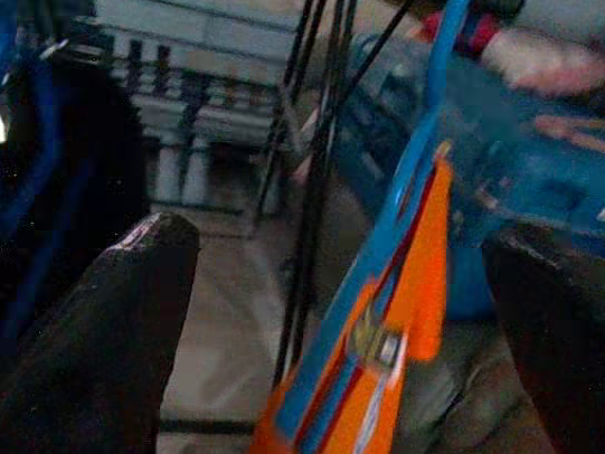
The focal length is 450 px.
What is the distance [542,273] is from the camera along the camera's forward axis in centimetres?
8.1

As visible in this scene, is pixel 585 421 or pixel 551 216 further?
pixel 551 216

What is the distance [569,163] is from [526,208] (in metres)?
0.067

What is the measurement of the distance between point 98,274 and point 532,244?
3.10 inches

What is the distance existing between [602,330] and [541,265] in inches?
0.69

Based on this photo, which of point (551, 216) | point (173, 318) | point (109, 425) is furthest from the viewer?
point (551, 216)

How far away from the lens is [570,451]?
7.4 centimetres

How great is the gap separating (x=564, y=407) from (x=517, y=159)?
1.599ft

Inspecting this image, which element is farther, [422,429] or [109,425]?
[422,429]

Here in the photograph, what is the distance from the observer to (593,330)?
0.068 meters

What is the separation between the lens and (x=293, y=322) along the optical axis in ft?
2.602

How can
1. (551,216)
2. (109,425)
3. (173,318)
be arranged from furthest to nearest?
1. (551,216)
2. (173,318)
3. (109,425)

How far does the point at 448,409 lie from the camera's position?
61.0 centimetres

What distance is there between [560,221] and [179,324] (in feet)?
1.876

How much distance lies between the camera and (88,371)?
61 millimetres

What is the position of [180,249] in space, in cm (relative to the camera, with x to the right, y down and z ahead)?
(-2.5, 0.5, 9.4)

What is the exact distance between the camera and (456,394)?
599 millimetres

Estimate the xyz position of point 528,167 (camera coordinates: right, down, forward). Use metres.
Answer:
(0.250, -0.066, 0.504)

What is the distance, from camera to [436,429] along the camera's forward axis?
0.625 metres

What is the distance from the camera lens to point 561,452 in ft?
0.250

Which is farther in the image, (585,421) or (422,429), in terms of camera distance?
(422,429)

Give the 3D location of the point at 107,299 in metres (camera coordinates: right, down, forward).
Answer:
(-0.029, 0.011, 0.068)
